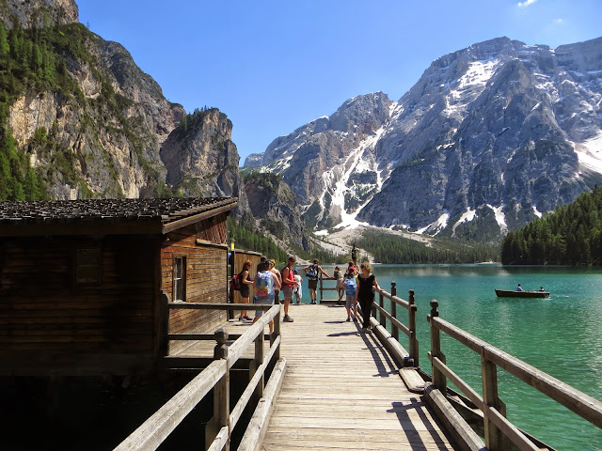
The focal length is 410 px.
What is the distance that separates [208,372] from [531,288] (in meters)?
69.0

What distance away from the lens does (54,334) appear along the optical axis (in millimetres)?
9852

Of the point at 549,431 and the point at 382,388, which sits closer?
the point at 382,388

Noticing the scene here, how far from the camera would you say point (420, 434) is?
5.57 metres

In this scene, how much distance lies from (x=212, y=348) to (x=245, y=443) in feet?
21.8

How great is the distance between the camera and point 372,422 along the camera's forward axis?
6059mm

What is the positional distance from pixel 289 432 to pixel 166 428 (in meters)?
3.56

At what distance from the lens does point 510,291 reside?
164 feet

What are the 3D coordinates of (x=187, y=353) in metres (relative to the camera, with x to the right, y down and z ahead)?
(-2.84, 3.22, 10.28)

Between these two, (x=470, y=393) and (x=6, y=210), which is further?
(x=6, y=210)

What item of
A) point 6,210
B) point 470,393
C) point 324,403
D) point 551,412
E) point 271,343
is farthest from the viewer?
point 551,412

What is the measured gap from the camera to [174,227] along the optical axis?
9.83 m

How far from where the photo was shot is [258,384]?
21.5 feet

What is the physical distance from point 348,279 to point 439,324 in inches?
317

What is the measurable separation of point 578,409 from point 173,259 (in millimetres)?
9645

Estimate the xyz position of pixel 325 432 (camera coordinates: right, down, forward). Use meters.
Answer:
(0.35, 2.87, 5.68)

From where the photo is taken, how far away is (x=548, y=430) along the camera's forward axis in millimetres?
11984

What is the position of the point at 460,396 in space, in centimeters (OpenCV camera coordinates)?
(356, 384, 917)

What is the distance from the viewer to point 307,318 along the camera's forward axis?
55.6ft

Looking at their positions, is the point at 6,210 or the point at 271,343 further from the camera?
the point at 6,210

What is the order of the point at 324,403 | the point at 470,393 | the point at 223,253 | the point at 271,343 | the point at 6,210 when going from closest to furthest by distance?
the point at 470,393, the point at 324,403, the point at 271,343, the point at 6,210, the point at 223,253

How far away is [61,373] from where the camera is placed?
9742mm

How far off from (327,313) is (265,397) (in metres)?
12.4
